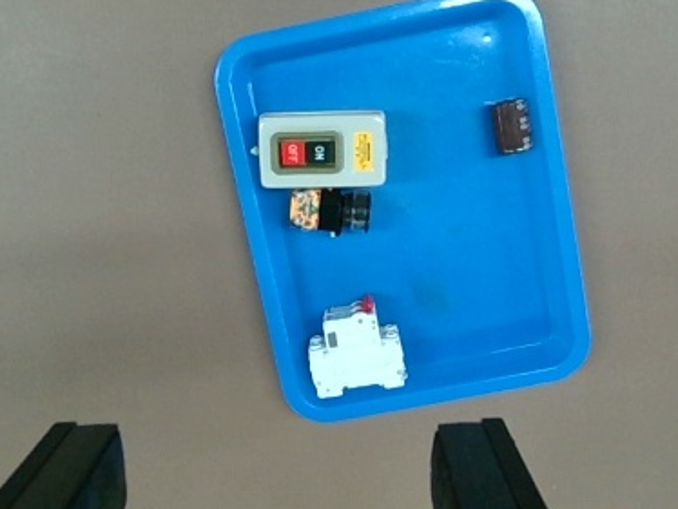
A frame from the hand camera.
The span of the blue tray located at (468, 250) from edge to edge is 26.0 centimetres.
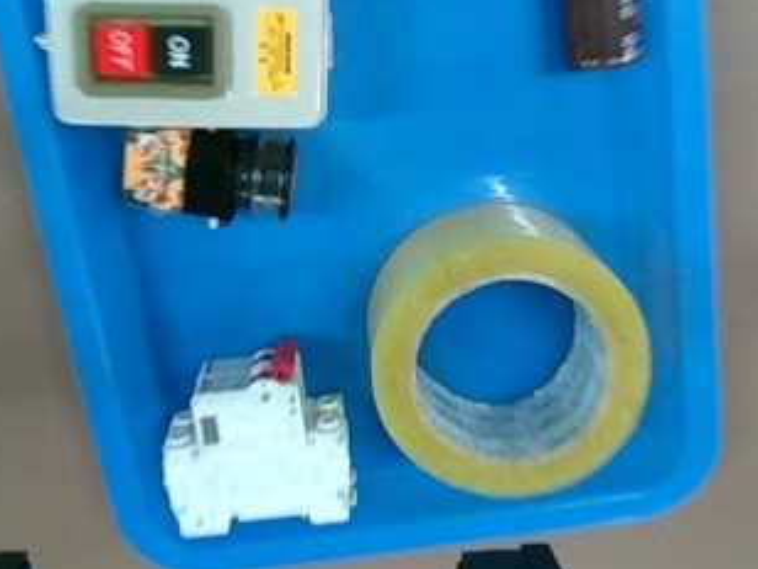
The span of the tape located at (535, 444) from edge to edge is 10.8 centimetres.
